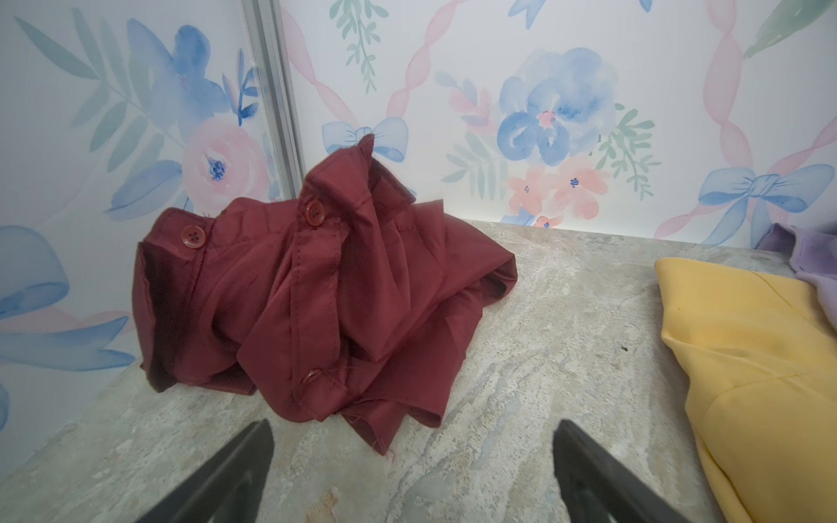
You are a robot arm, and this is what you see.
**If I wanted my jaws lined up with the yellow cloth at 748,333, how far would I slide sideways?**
Something like 26.6 centimeters to the right.

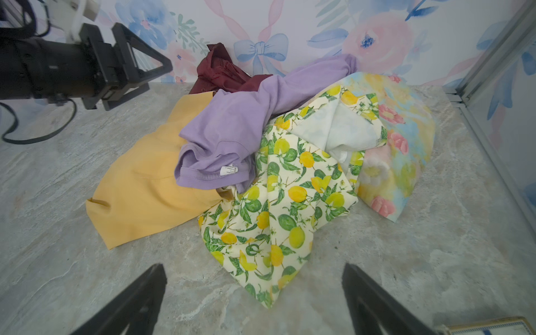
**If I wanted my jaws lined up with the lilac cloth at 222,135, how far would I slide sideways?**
Something like 4.6 centimeters to the left.

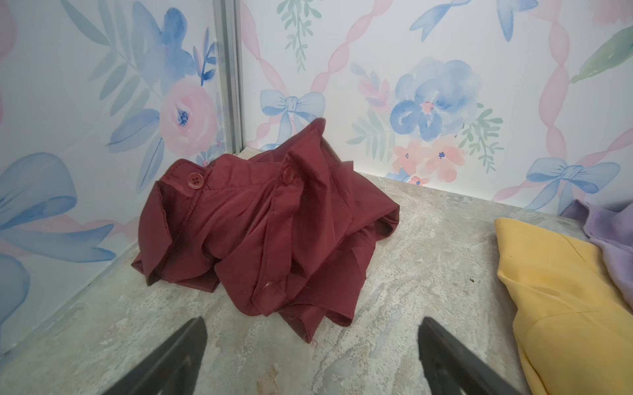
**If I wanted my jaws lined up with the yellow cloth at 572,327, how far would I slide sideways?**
Something like 22.8 centimeters to the right.

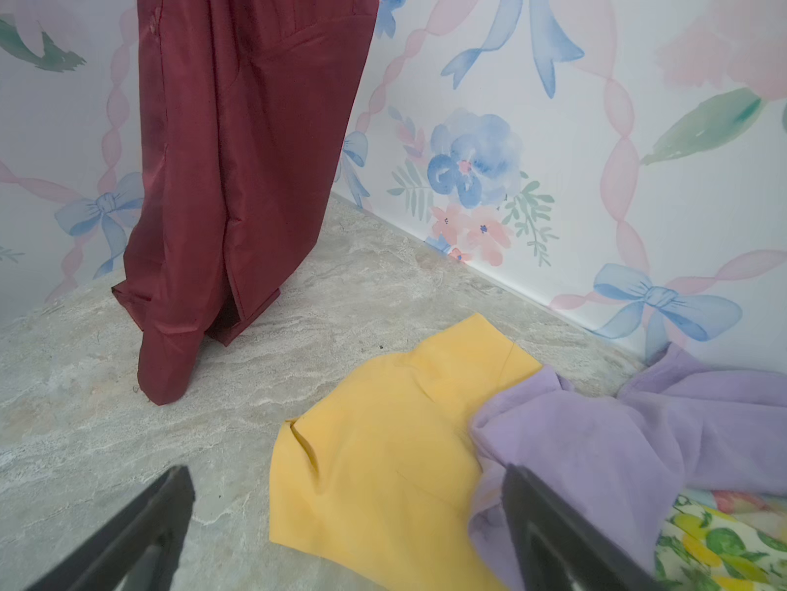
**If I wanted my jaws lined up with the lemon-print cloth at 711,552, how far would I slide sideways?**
Something like 28.8 centimeters to the right.

